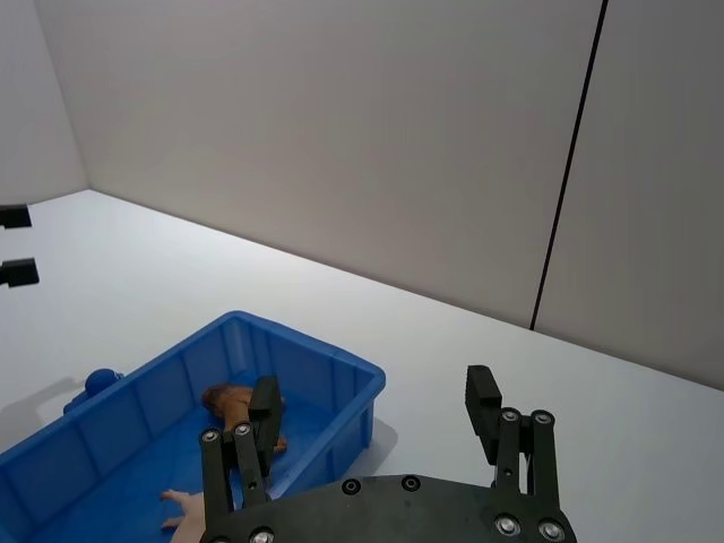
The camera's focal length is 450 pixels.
camera depth of the box at <307, 341> = 400 mm
the brown doll at <232, 401> z distance from camera = 383 mm
depth reading for the point at <720, 121> = 363 mm
the point at <43, 104> or the point at <363, 236> farther away = The point at <43, 104>
estimated 3D distance, the box at <307, 341> to the brown doll at <232, 401> = 82 mm
